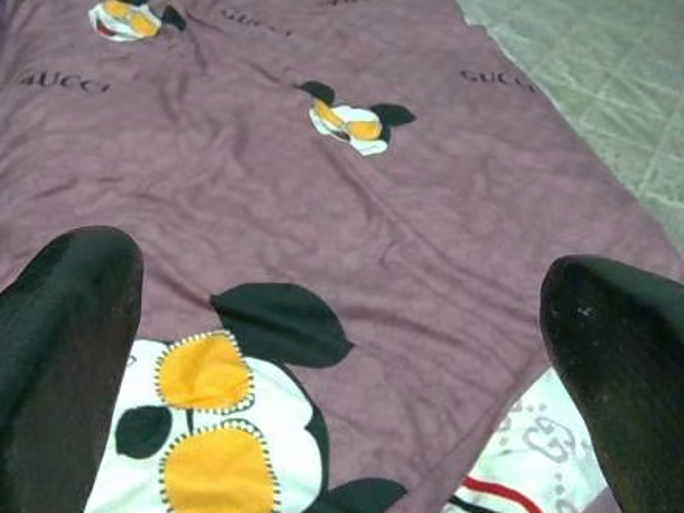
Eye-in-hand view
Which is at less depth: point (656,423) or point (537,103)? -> point (656,423)
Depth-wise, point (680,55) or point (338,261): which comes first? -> point (338,261)
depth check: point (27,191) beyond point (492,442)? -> yes
